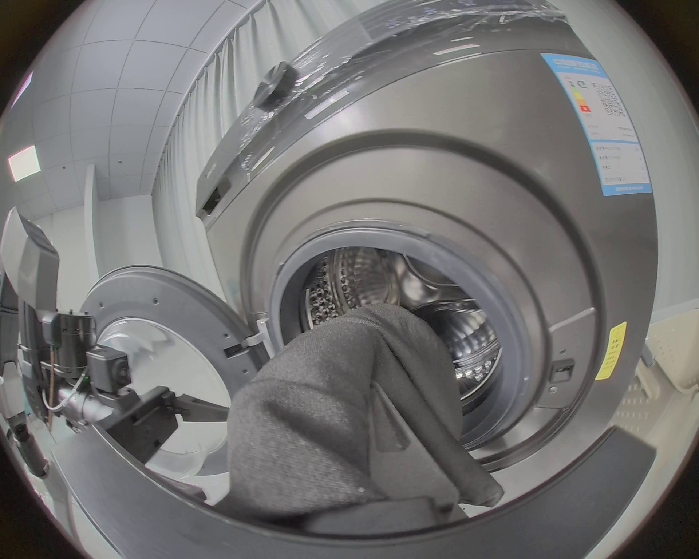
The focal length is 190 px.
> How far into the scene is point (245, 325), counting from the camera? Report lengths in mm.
Looks like 292mm.
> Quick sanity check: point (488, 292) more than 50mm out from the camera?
yes
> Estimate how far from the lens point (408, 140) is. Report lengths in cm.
It's 11.5cm away.
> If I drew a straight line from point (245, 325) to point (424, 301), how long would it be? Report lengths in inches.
Around 14.8in, point to point.
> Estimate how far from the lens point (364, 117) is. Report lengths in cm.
That's 12.1cm.
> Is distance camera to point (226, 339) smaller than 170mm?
no
